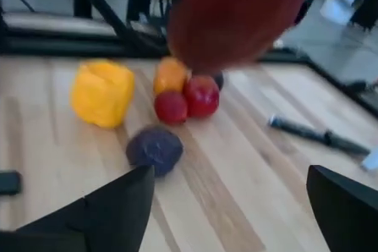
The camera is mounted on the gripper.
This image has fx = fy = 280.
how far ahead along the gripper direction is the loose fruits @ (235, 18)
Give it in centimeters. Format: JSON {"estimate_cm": 2.7}
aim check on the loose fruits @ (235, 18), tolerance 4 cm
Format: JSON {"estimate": false}
